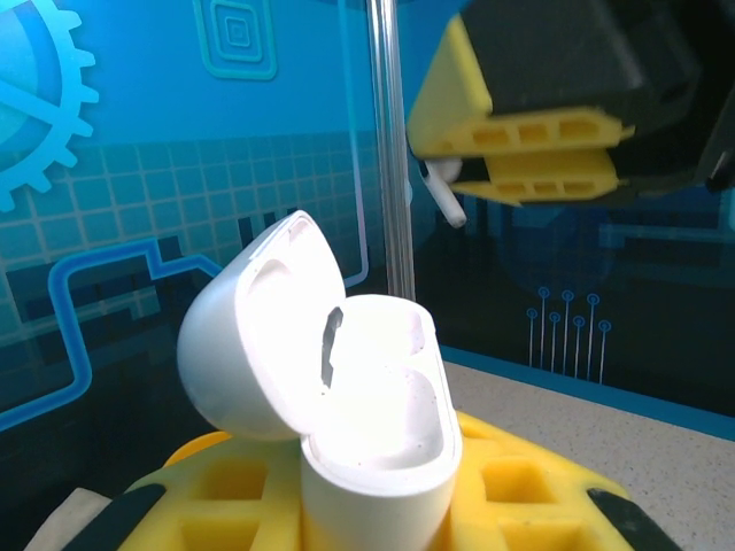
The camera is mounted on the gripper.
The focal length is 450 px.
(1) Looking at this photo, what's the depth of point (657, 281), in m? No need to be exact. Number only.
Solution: 0.60
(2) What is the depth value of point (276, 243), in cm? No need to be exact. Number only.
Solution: 7
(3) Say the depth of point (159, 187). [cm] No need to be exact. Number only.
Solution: 53
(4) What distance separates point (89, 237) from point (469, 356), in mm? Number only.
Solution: 626
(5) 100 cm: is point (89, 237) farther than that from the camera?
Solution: no
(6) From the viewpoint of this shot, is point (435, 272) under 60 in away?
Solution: yes
